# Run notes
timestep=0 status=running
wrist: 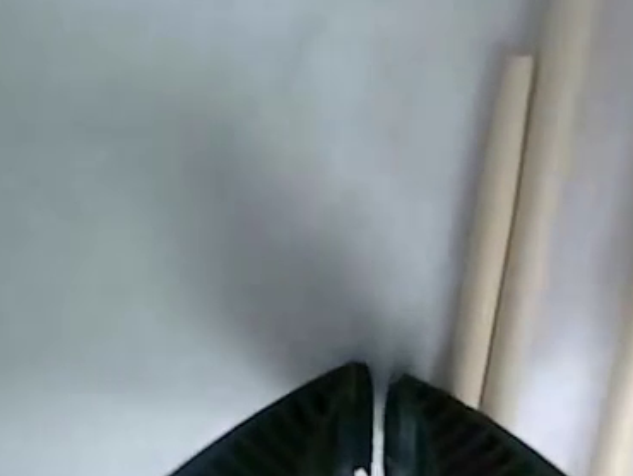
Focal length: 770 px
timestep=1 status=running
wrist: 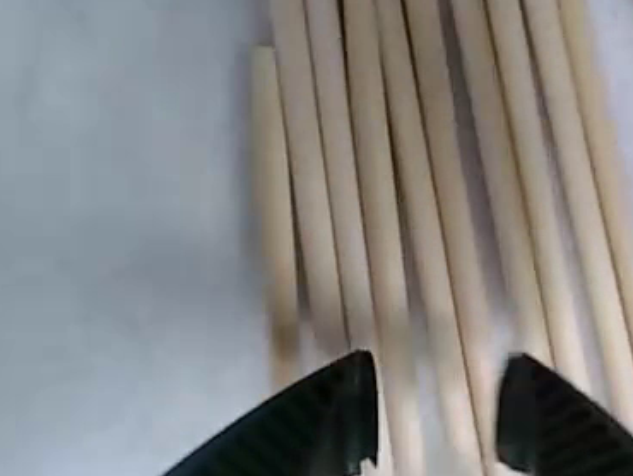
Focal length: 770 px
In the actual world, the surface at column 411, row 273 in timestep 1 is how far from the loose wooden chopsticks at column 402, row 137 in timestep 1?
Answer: 2.4 centimetres
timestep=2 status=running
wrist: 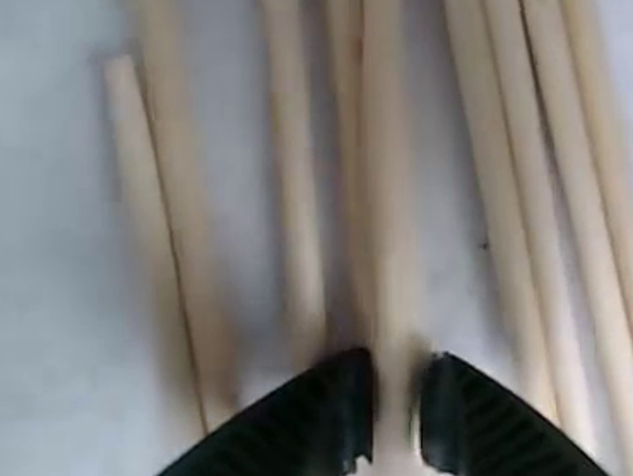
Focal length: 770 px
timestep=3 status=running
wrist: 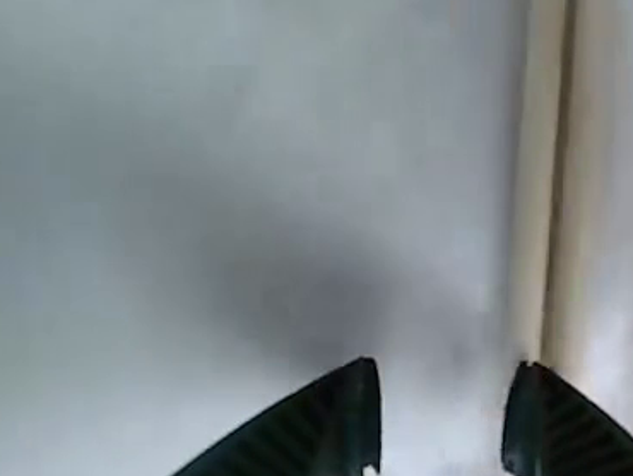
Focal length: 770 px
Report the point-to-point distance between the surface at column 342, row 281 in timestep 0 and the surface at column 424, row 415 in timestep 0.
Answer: 2.8 centimetres
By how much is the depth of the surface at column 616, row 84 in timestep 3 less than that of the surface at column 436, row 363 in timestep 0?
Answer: 2.1 centimetres
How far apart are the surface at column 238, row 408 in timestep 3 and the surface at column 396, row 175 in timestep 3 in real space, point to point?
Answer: 4.6 centimetres
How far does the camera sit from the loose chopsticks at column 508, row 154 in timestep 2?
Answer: 11.6 centimetres
